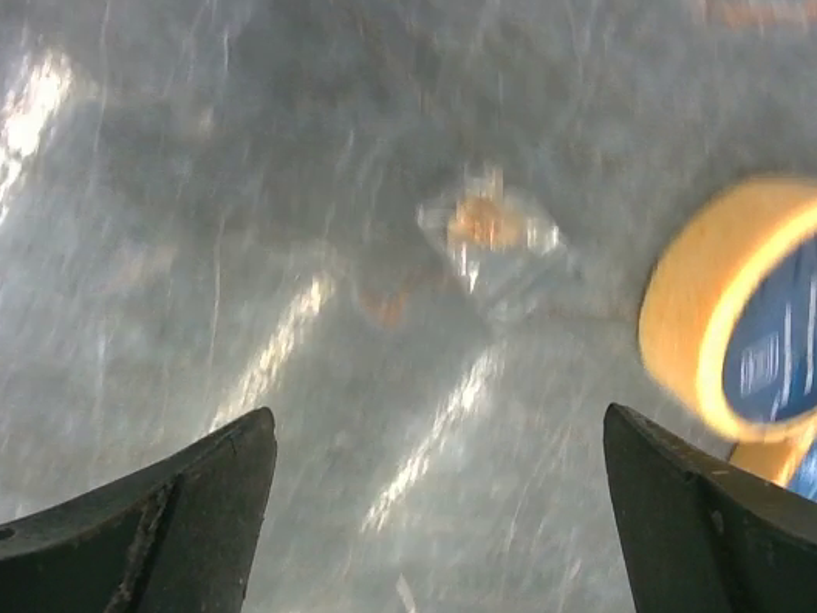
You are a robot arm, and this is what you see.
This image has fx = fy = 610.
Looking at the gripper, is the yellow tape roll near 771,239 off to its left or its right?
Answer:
right
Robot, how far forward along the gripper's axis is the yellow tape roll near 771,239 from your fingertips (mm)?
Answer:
87
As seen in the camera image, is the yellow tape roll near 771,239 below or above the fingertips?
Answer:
above
